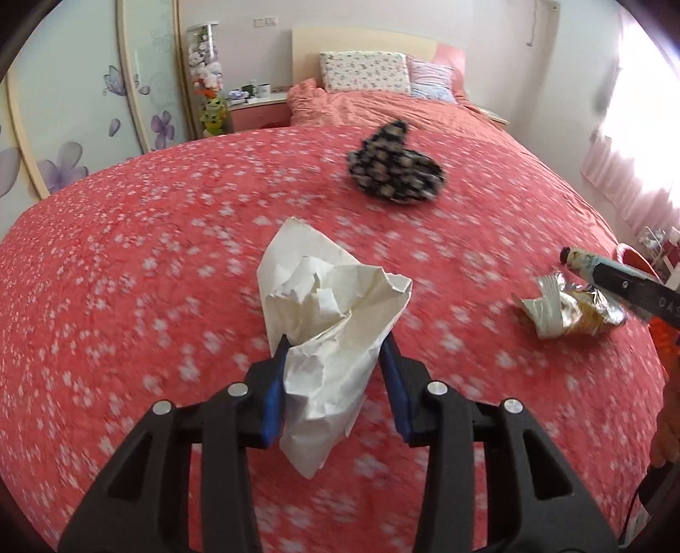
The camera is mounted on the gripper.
How far from point x=359, y=328 is point x=460, y=406?
[a] 5 centimeters
[b] 3 centimeters
[c] 8 centimeters
Answer:
a
Of point x=359, y=328 and point x=434, y=149, which is a longer way from the camera?
[a] point x=434, y=149
[b] point x=359, y=328
Answer:
a
How much extra depth does point x=343, y=325 have over point x=474, y=431?
[a] 6 centimeters
[b] 19 centimeters
[c] 4 centimeters
[d] 11 centimeters
Answer:
c
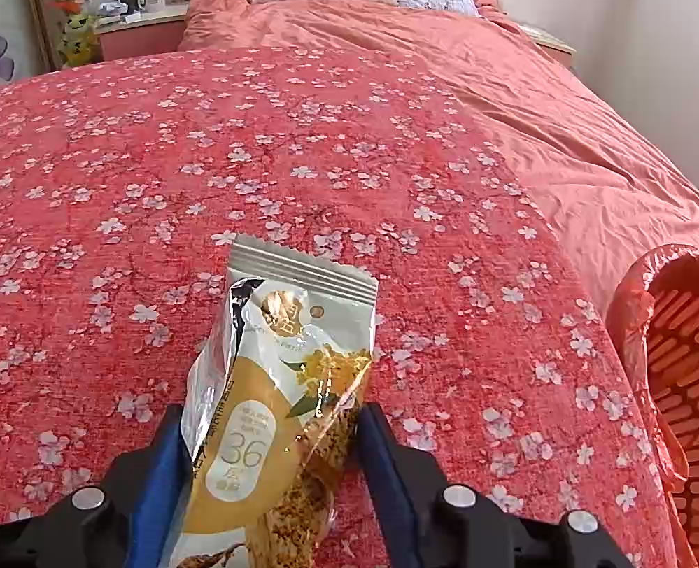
How far from point x=490, y=380 is point x=52, y=392?
[a] 8 centimeters
[b] 15 centimeters
[c] 29 centimeters
[d] 4 centimeters
Answer:
b
Of point x=490, y=380 and point x=133, y=555, which is a longer way from the camera?
[a] point x=133, y=555
[b] point x=490, y=380
Answer:
b
